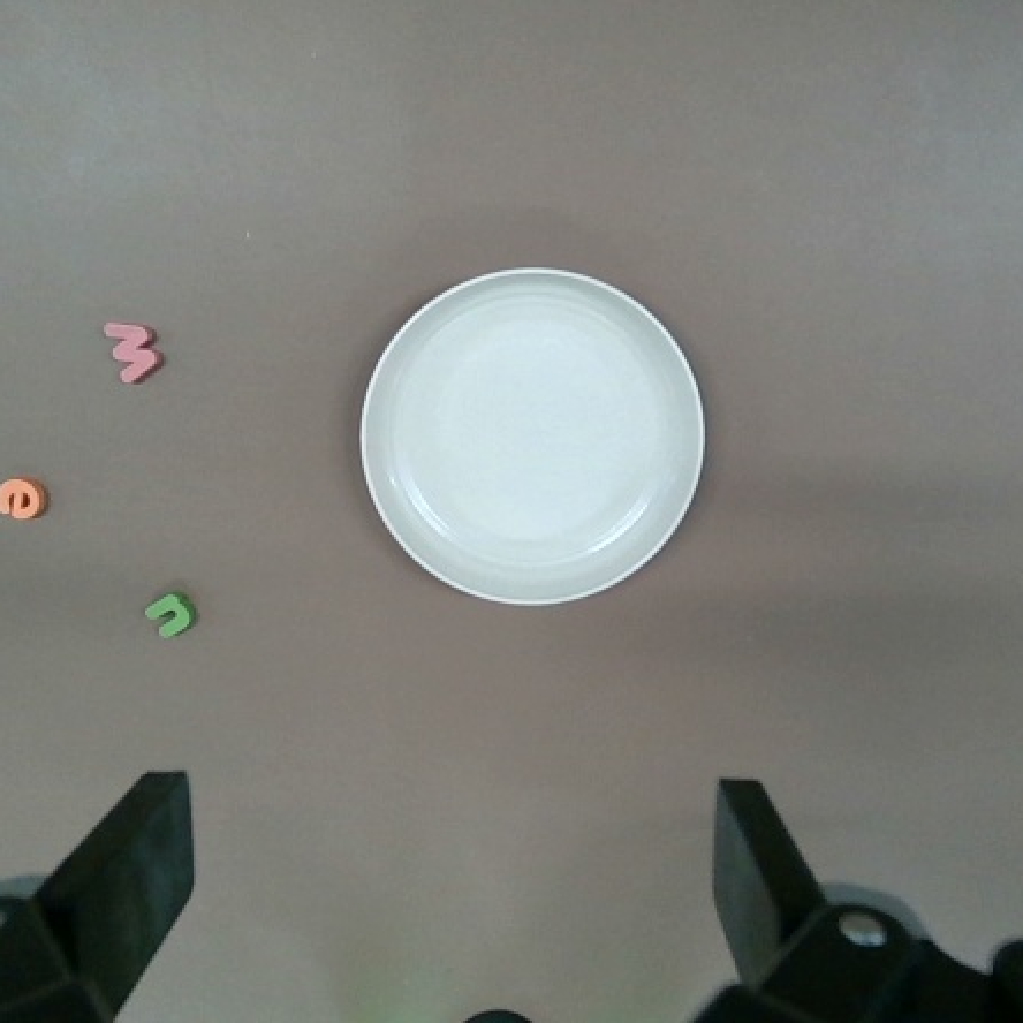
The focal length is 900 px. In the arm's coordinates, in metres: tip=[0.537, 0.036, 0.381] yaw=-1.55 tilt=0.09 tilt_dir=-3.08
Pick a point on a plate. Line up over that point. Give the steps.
Plate: at (531, 422)
Spot straight below the gripper: (492, 446)
Error right in the picture: about 0.023 m
Error up in the picture: about 0.014 m
Picture right, in the arm's axes = (cos(yaw), sin(yaw)) = (cos(-1.55), sin(-1.55)) = (0.021, -1.000)
Picture up, in the arm's axes = (-sin(yaw), cos(yaw)) = (1.000, 0.021)
Move = error right * picture right + error up * picture up = 0.023 * (0.021, -1.000) + 0.014 * (1.000, 0.021) = (0.014, -0.023) m
New position = tip + move = (0.537, 0.036) + (0.014, -0.023) = (0.551, 0.013) m
Distance to move = sqrt(0.014^2 + (-0.023)^2) = 0.027 m
Lined up to begin with (within 0.02 m)? 0.027 >= 0.02, so no
